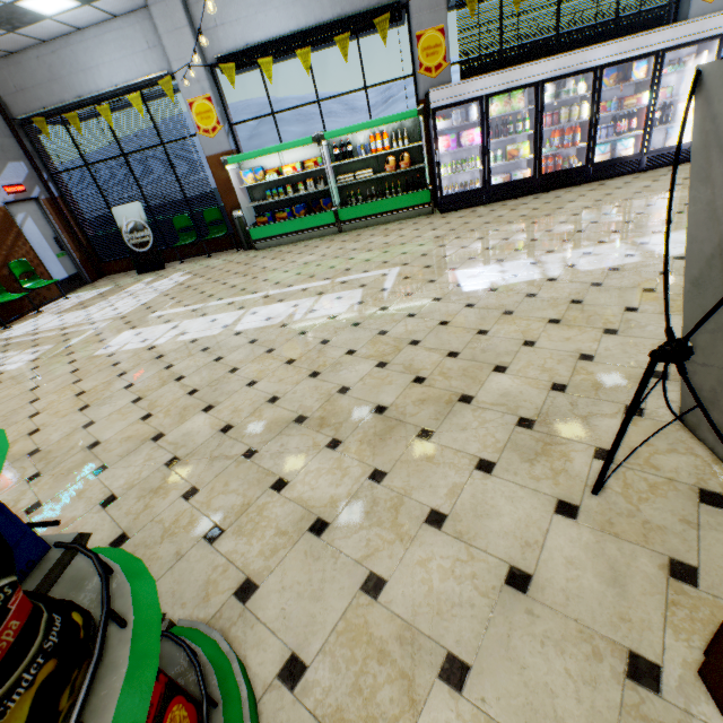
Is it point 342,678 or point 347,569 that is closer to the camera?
point 342,678

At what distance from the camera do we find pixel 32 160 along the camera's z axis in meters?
9.01

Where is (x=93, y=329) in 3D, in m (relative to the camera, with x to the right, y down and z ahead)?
(-4.59, -0.55, 6.18)

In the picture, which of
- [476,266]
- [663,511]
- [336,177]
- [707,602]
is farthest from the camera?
[336,177]

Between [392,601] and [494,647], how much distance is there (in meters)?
0.42

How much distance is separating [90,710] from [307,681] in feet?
2.71

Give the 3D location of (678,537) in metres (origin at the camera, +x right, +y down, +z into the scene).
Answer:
(1.35, 0.75, 1.54)

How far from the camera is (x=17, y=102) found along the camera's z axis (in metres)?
8.52

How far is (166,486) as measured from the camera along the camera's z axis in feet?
8.14

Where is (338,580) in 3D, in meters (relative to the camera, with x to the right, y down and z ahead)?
(-0.11, 1.02, 1.69)

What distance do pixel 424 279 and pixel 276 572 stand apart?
3.92m

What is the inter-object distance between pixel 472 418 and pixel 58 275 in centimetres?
1132

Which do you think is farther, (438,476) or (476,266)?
(476,266)

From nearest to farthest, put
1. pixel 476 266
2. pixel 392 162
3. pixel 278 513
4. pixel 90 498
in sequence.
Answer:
1. pixel 278 513
2. pixel 90 498
3. pixel 476 266
4. pixel 392 162

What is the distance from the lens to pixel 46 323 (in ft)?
23.7

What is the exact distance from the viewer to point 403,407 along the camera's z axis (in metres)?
2.66

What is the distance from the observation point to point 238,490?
2.31 metres

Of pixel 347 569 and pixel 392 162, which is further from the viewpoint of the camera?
pixel 392 162

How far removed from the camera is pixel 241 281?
22.3 ft

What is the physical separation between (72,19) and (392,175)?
711 centimetres

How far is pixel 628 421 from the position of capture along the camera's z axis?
5.03 ft

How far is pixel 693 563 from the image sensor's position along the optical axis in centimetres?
145

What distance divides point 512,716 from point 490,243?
548 centimetres
